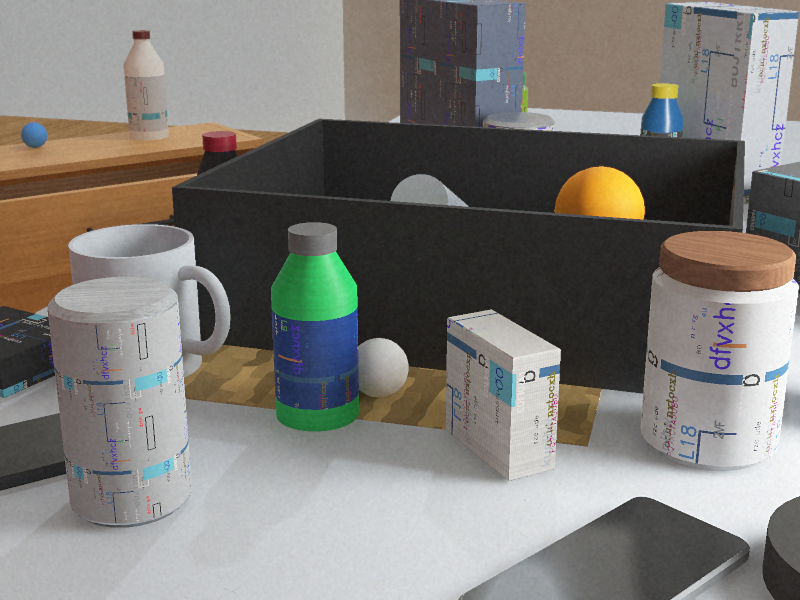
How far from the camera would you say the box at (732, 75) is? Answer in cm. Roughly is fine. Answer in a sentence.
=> Looking through the camera, the box at (732, 75) is about 120 cm away.
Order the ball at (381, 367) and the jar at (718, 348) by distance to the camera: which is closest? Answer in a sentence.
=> The ball at (381, 367) and the jar at (718, 348) differ in depth, and the closer of them is the jar.
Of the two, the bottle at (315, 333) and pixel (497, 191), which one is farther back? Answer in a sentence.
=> Measured from the camera, the farther of the bottle at (315, 333) and pixel (497, 191) is pixel (497, 191).
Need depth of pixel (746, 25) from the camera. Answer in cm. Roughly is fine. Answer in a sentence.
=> The distance between the lens and pixel (746, 25) is 117 cm.
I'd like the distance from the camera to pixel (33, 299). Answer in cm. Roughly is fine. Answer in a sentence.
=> Judging by eye, pixel (33, 299) is 171 cm from the camera.
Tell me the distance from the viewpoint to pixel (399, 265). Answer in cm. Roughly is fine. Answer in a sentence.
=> The z-distance from the camera to pixel (399, 265) is 76 cm.
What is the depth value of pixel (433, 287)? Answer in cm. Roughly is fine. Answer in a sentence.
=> From the viewpoint of this photo, pixel (433, 287) is 76 cm away.
